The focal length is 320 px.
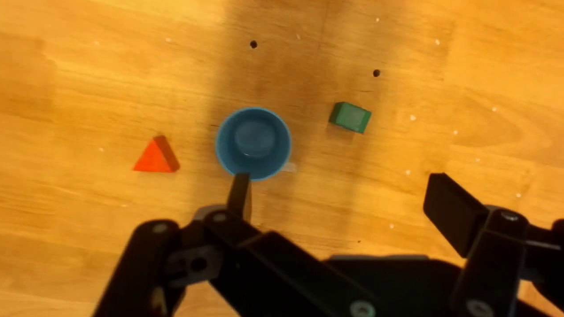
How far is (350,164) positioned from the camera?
17.35 inches

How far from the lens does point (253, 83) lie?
0.42 meters

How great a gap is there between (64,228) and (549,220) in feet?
2.21

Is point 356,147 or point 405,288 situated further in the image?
point 356,147

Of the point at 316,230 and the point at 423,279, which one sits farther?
the point at 316,230

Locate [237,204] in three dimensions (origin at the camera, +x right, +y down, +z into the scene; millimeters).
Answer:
(-17, 18, 125)

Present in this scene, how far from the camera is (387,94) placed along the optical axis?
43.1 centimetres

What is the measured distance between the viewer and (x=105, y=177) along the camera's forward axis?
42.9cm

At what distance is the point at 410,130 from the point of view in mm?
439

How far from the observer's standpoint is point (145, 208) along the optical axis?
437 millimetres

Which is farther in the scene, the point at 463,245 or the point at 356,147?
the point at 356,147

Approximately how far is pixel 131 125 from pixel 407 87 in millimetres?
365

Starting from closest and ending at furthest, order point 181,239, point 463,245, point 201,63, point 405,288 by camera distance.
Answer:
point 405,288 → point 181,239 → point 463,245 → point 201,63

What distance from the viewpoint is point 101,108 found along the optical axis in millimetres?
418

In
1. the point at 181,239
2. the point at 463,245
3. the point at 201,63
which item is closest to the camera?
the point at 181,239

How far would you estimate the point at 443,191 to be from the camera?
0.476 feet

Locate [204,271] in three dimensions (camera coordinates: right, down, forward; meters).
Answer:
(-0.027, 0.040, 0.114)

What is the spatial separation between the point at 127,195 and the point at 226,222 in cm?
37.4

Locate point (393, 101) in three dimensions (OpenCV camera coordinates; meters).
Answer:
(0.148, -0.076, 0.432)

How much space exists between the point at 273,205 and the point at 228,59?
0.20 m

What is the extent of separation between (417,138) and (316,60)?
17.2 cm

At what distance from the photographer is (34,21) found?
0.40 meters

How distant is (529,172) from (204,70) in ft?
1.53
